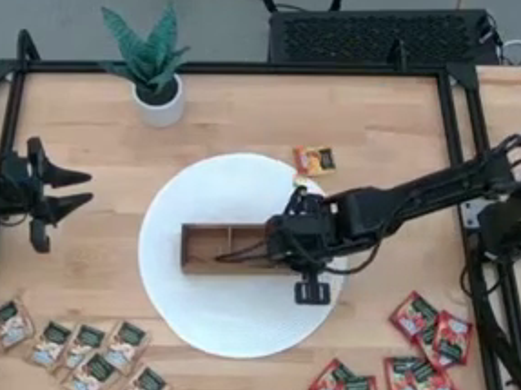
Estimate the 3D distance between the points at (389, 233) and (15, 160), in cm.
53.1
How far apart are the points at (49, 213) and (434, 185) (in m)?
0.536
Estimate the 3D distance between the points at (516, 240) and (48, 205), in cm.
70.9
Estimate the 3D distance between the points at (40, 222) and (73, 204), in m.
0.062
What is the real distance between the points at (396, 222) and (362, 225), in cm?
4.5
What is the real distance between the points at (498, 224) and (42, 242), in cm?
68.5
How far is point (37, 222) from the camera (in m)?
0.838
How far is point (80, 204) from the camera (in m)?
0.894
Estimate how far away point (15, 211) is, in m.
0.873
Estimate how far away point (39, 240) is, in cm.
82.7
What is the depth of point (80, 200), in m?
0.885
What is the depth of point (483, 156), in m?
0.681
